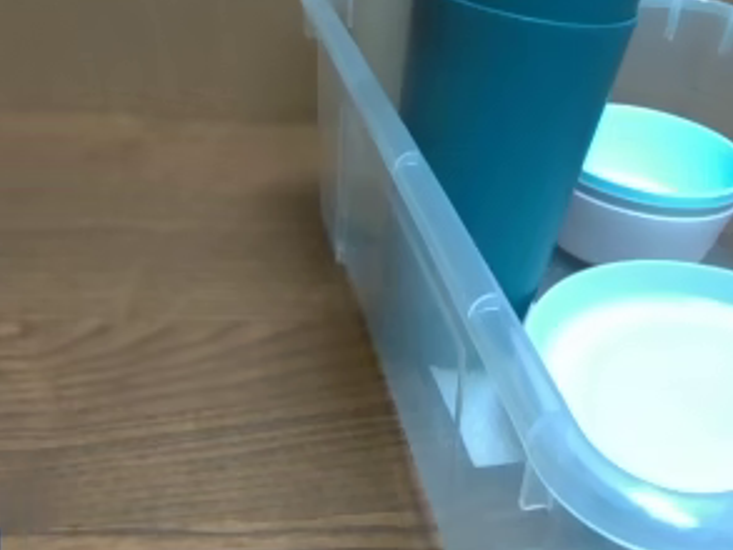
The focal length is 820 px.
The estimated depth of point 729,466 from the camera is 321 mm.
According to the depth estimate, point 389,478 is 324 mm from the camera.
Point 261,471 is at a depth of 322 mm.
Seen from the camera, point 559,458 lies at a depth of 160 mm.
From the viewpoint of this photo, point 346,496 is 315 mm away.
